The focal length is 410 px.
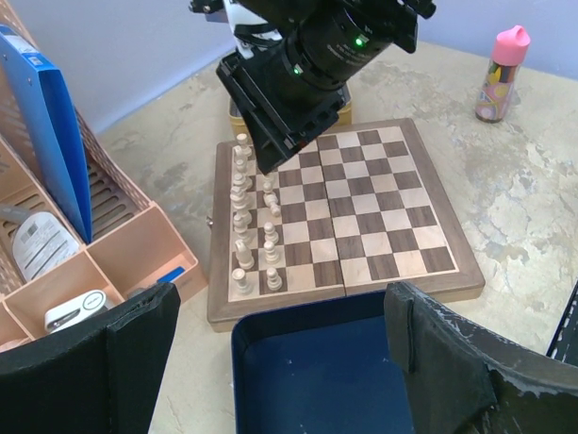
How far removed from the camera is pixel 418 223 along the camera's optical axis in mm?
459

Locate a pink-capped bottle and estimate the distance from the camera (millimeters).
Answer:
[500, 72], 544 millimeters

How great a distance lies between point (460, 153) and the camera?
0.56m

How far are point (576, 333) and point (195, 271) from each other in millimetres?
390

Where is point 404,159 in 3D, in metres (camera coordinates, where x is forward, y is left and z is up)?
(0.532, -0.154, 0.075)

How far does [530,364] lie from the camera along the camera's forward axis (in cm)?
7.3

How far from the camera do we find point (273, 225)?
0.45m

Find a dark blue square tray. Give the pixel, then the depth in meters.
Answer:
(326,380), 0.378 meters

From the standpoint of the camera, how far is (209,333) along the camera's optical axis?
0.43 m

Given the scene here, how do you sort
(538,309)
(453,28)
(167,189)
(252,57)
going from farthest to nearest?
1. (453,28)
2. (167,189)
3. (538,309)
4. (252,57)

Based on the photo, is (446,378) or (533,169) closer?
(446,378)

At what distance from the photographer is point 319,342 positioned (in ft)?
1.32

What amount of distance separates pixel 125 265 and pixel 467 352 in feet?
1.41

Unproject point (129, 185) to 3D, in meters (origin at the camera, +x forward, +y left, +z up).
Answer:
(0.492, 0.189, 0.037)

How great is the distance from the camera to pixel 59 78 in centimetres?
39.2

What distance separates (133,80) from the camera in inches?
28.98

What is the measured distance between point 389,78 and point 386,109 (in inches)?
3.64

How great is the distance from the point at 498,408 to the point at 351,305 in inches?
12.92

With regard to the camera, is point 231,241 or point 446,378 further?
point 231,241
